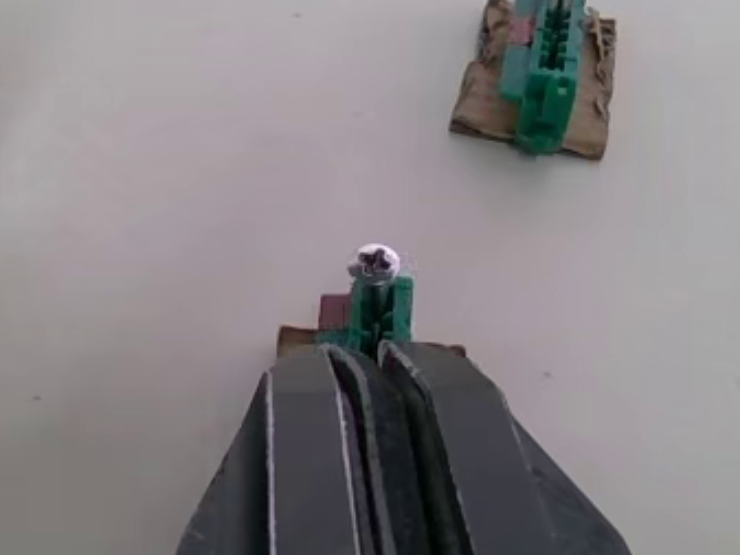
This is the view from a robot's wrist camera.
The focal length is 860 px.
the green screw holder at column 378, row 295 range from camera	4.5 in
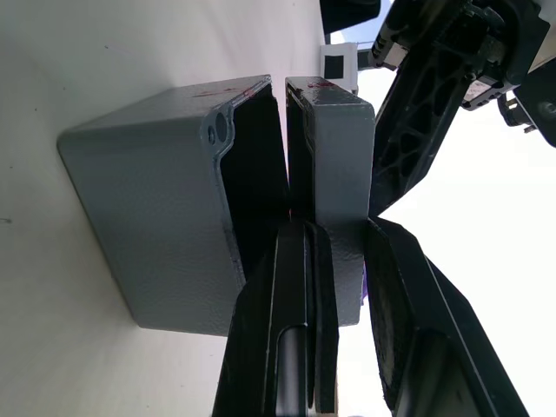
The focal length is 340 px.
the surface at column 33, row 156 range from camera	3.0 in
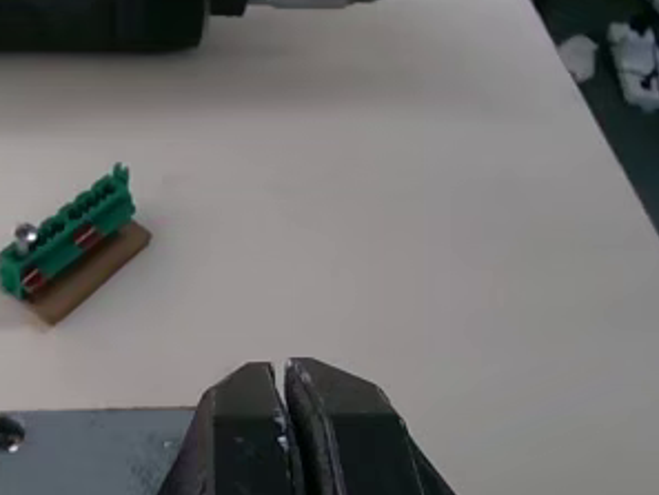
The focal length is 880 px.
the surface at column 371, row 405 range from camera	3.1 in
